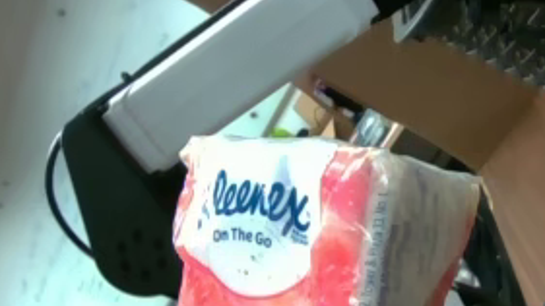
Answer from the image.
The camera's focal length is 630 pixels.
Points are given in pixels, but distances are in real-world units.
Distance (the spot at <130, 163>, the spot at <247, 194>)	288mm
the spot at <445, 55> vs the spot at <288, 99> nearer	the spot at <445, 55>
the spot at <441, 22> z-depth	579mm
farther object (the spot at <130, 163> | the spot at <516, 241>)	the spot at <516, 241>
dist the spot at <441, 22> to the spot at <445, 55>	335mm
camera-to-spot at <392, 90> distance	944mm
